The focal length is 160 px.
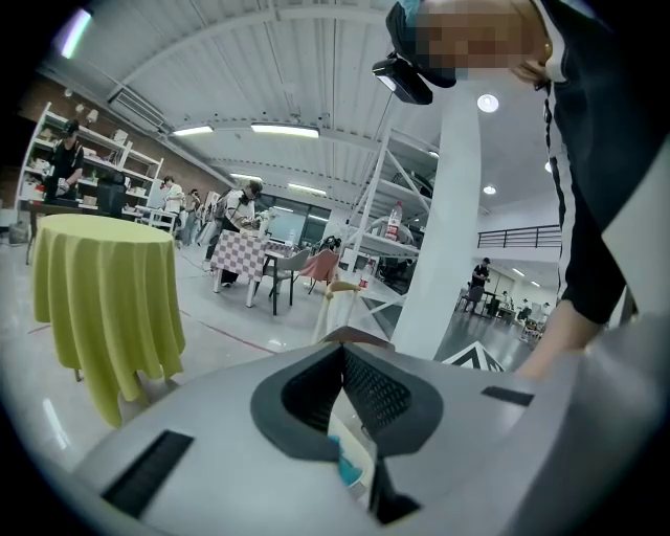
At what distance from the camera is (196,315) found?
3.517 ft

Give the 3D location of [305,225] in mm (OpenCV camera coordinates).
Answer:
(-1020, -1263, 4713)

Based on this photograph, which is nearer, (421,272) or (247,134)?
(421,272)

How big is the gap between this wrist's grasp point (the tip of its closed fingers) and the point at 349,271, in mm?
961

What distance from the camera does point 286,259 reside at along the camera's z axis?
1608 millimetres

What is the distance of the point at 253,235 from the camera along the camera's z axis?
1.690m

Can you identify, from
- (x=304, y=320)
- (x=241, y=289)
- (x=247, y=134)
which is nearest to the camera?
(x=304, y=320)

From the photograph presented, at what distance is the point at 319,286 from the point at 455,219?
303.8 cm

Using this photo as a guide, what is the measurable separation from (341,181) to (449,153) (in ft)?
12.179

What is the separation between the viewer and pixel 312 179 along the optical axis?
4.111 meters

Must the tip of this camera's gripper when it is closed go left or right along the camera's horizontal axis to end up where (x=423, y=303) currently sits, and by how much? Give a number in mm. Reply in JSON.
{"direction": "right", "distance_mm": 512}

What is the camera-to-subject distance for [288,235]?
474.2 centimetres

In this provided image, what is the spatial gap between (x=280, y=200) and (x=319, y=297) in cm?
362.5

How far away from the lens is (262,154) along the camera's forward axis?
337.1 cm

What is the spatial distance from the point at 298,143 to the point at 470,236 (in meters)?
3.536

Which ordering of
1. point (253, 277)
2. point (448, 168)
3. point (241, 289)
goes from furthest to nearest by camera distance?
point (241, 289)
point (253, 277)
point (448, 168)

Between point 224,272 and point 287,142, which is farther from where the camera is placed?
point 287,142

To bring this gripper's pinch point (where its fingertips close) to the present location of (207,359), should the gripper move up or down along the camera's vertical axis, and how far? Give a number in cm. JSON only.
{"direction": "down", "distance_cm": 52.9}

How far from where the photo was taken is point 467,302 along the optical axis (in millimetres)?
3753

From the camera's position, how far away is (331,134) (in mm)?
2206

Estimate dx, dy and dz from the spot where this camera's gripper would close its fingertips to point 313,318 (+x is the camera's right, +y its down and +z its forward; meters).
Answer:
(-0.312, 0.590, 1.759)

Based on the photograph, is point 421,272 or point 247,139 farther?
point 247,139

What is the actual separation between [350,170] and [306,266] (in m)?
2.548

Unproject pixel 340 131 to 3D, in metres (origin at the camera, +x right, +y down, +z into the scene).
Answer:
(0.041, -2.308, 2.206)

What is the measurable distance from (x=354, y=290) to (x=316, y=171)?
408.4cm

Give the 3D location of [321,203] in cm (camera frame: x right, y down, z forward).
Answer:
(-50.1, -192.6, 461.2)

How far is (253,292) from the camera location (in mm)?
1604
